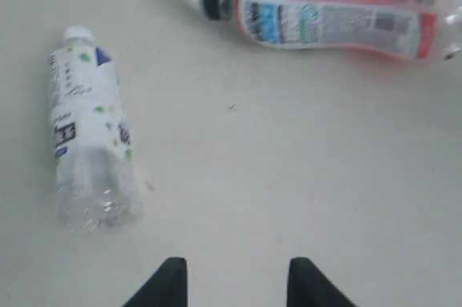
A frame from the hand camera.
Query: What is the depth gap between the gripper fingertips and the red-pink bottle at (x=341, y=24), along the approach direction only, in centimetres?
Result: Roughly 22.3 centimetres
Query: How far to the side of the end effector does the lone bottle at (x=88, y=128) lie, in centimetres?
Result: 11.8 centimetres left
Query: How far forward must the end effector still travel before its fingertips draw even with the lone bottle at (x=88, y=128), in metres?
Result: Roughly 0.222 metres
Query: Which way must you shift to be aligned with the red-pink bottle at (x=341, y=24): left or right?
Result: Right
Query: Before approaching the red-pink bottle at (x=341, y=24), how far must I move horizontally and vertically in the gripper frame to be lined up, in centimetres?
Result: 8.4 centimetres right / 7.5 centimetres up
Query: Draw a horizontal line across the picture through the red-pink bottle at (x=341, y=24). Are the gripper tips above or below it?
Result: Below
